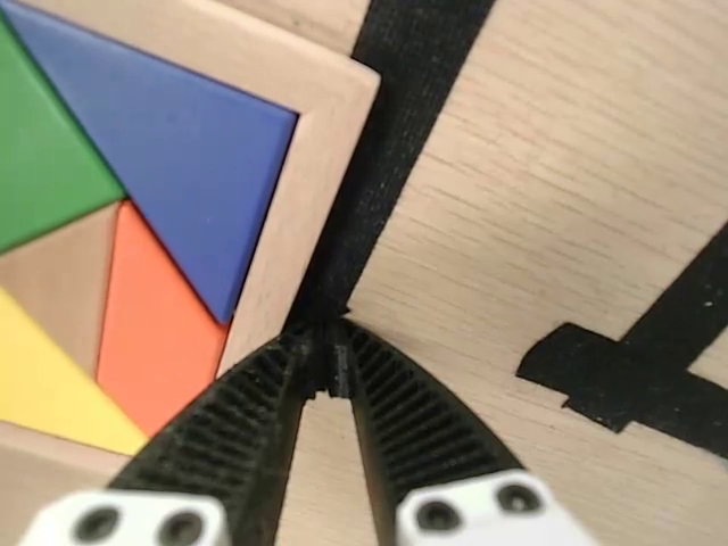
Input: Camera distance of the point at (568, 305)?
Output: Around 0.113 m.
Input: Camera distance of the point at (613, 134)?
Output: Around 0.094 m.
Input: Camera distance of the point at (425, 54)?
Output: Around 0.088 m.
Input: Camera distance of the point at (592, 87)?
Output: Around 0.090 m.
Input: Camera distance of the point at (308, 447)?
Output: Around 0.142 m.
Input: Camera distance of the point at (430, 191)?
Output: Around 0.101 m.
